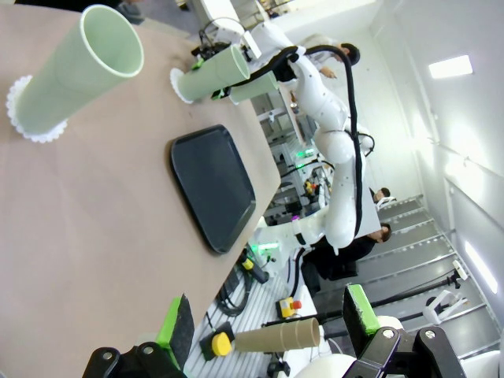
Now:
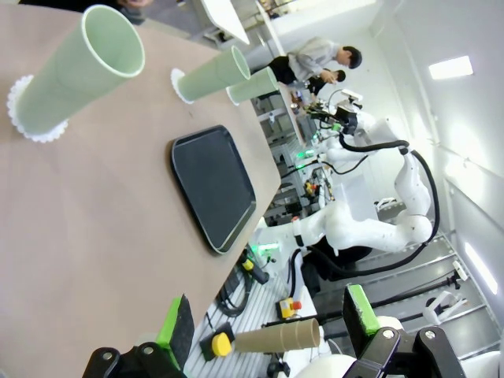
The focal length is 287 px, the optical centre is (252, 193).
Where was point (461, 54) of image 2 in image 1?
[461, 53]
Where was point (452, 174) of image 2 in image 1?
[452, 173]
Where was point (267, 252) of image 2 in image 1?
[267, 251]
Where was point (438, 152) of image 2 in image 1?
[438, 151]
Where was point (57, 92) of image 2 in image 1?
[56, 92]
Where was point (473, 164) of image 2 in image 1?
[473, 164]
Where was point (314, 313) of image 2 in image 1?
[314, 312]
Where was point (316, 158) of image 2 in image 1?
[316, 157]
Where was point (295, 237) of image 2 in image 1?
[295, 236]
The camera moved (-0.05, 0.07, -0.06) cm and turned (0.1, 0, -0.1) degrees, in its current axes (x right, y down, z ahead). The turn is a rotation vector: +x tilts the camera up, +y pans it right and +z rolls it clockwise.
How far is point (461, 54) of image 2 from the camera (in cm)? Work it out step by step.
Match in image 1: (461, 53)
Lens distortion: too large to triangulate
Depth by eye ~ 222.3 cm
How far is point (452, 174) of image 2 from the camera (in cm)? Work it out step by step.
Match in image 1: (452, 173)
Lens distortion: too large to triangulate
Depth by eye ~ 339.8 cm
